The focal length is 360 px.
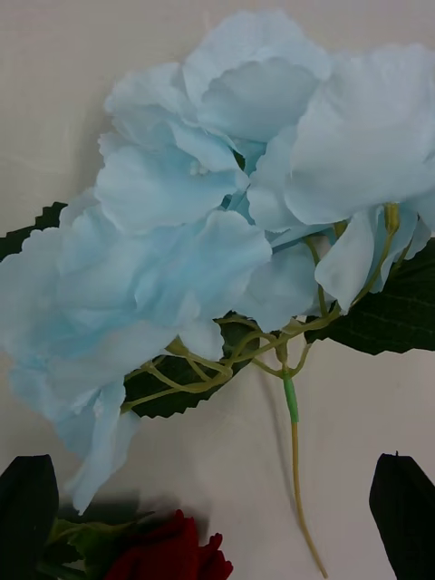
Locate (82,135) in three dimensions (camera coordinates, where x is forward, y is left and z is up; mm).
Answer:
(128, 48, 56)

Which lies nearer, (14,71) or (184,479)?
(14,71)

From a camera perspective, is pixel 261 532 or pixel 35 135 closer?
pixel 35 135

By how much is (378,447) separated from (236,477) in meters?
0.085

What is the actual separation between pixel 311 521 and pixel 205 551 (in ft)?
0.269

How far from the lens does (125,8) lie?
0.117 m

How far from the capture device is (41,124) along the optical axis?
0.408ft

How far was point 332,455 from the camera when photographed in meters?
0.201

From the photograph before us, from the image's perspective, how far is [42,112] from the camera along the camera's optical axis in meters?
0.123

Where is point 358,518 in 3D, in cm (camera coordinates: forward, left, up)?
(22.4, -9.1, -14.6)

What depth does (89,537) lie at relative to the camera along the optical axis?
0.171 meters

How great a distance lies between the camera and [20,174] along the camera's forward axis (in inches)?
5.07

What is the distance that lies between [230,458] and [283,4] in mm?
203

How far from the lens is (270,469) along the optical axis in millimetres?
197

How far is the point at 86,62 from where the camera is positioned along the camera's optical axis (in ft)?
0.395

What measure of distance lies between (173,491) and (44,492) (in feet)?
0.375

